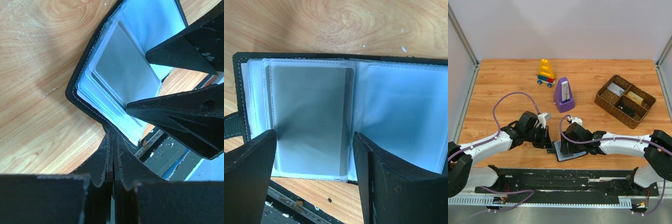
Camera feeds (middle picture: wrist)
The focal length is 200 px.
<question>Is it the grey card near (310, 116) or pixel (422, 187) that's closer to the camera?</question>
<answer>pixel (422, 187)</answer>
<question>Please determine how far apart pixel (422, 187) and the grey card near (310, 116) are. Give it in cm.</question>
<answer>about 10.0 cm</answer>
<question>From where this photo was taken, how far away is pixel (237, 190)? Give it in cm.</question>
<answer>about 7.9 cm</answer>
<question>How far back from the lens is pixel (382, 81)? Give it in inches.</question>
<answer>about 5.0 in</answer>
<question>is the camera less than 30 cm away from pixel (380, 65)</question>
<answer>yes</answer>
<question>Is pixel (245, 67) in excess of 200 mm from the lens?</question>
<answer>no</answer>
